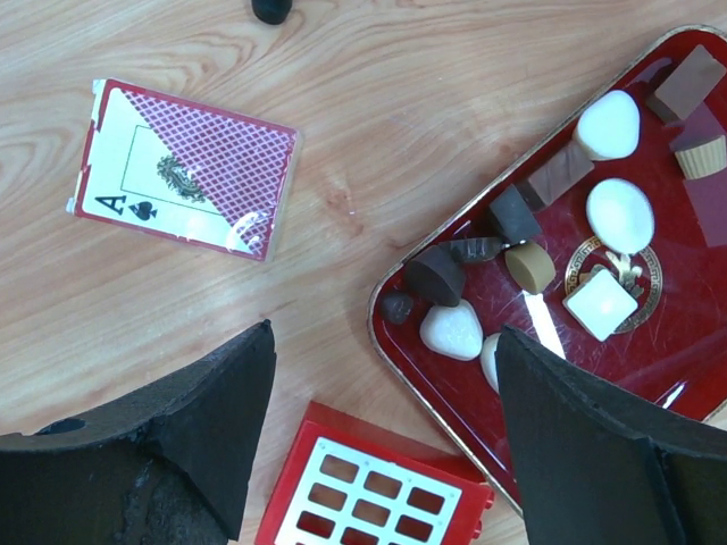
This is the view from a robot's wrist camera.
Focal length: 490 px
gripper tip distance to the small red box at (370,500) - 5 inches
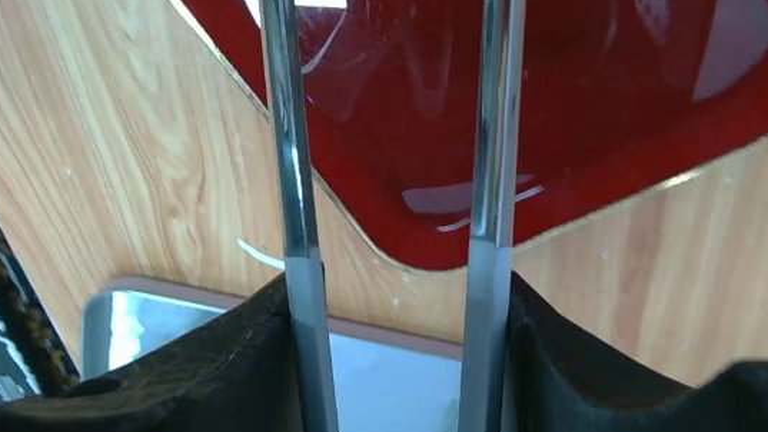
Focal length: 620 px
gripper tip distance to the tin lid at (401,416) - 8 inches
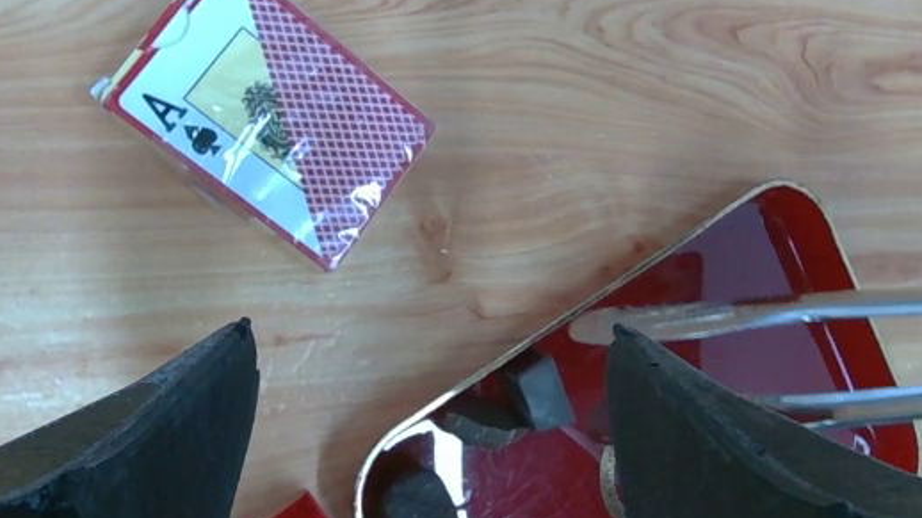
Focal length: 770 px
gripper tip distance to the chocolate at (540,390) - 6 inches
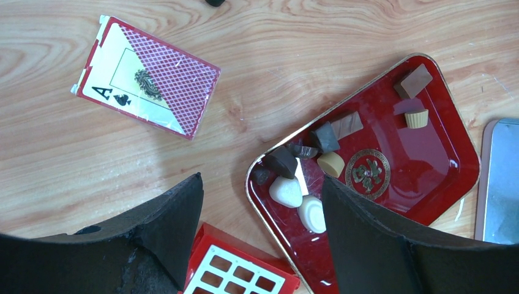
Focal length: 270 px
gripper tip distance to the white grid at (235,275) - 4 inches
